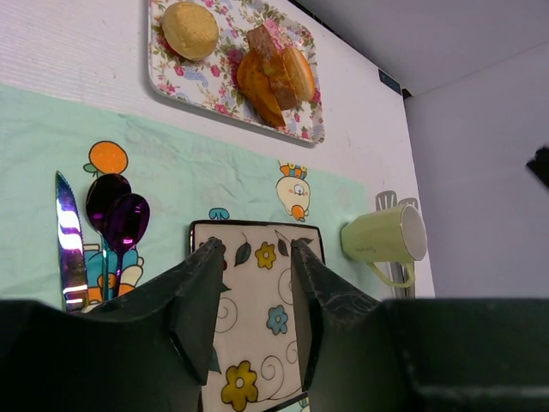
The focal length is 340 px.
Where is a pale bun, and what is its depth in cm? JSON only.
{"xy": [298, 68], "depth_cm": 41.2}
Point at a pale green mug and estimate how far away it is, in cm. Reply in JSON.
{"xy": [389, 235], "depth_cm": 47.1}
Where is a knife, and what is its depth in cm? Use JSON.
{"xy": [69, 232], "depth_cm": 28.6}
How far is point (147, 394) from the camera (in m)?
0.067
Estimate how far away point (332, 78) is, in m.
0.631
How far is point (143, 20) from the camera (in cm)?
37.7
